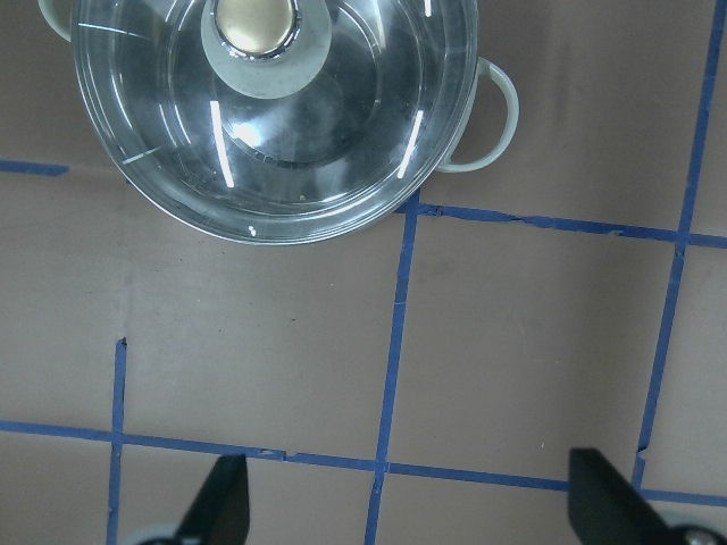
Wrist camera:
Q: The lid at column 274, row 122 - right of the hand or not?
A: No
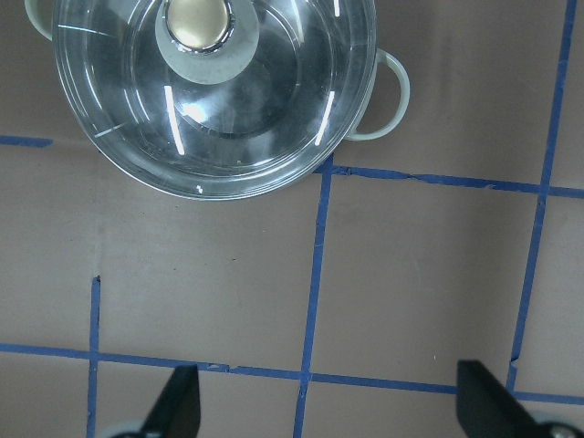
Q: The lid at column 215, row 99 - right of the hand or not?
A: No
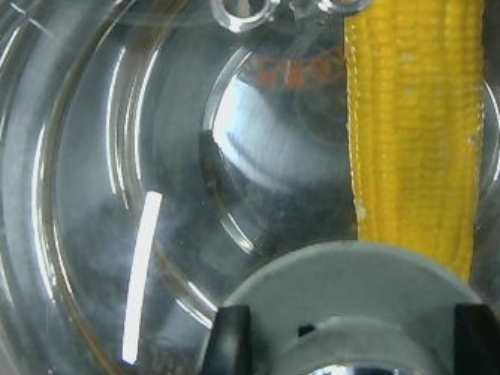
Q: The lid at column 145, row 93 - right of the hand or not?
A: No
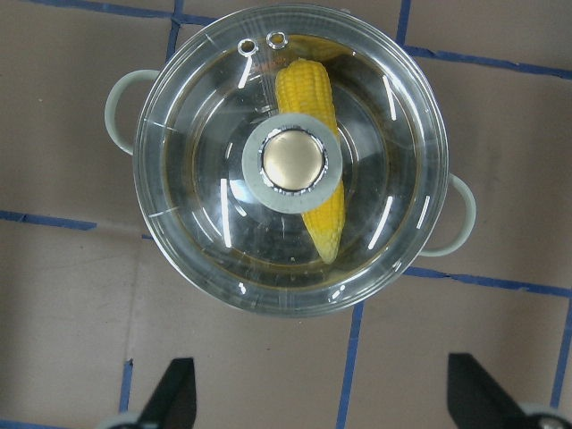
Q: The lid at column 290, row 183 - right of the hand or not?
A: No
